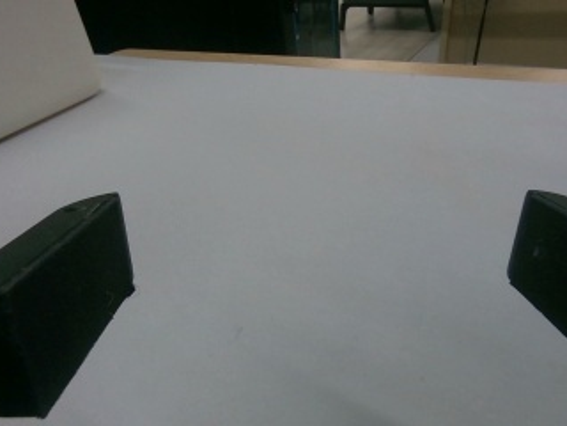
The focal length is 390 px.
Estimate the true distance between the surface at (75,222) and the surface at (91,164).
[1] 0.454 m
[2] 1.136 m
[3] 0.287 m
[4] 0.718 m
[3] 0.287 m
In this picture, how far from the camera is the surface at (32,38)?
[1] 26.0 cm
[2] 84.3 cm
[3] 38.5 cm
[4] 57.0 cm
[3] 38.5 cm
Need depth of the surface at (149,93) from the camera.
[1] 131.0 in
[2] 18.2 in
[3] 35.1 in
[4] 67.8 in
[2] 18.2 in
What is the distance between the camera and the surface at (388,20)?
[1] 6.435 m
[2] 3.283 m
[2] 3.283 m
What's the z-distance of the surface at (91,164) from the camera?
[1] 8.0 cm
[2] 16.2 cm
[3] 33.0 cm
[3] 33.0 cm
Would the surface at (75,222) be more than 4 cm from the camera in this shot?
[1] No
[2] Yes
[2] Yes
